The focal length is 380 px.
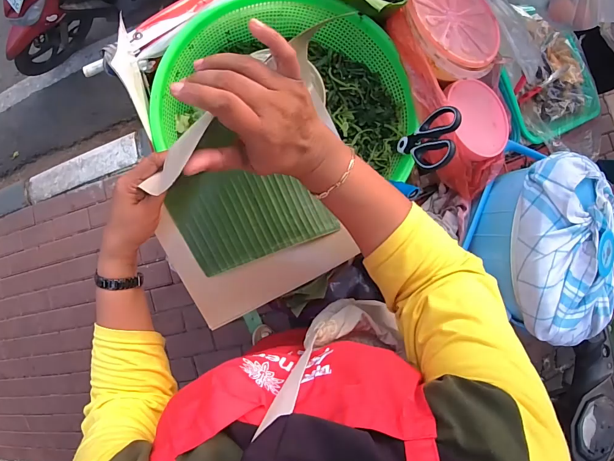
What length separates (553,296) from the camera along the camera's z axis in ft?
1.352

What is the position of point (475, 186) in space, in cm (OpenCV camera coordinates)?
(27.1, -6.9, 55.2)

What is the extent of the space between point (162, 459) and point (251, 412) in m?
0.084

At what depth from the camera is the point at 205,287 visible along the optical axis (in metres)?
0.464

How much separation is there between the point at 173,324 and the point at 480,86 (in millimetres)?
1325

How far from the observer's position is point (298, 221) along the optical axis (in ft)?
1.561

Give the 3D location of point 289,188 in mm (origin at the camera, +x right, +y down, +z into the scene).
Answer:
(-21, -53, 473)

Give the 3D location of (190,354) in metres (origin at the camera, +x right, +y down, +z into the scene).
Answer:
(-0.469, 0.519, 1.441)

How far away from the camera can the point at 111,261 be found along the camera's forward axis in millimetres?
376

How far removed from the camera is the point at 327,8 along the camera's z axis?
20.02 inches

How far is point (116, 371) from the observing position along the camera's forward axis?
370 mm

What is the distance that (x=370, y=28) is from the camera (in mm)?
506

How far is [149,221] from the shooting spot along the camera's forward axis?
1.257ft

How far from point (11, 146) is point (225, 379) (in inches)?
78.87

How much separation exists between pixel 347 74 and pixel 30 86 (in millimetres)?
1792

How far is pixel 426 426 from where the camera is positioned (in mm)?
218

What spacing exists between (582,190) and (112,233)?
61.1 cm

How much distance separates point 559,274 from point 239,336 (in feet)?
3.884
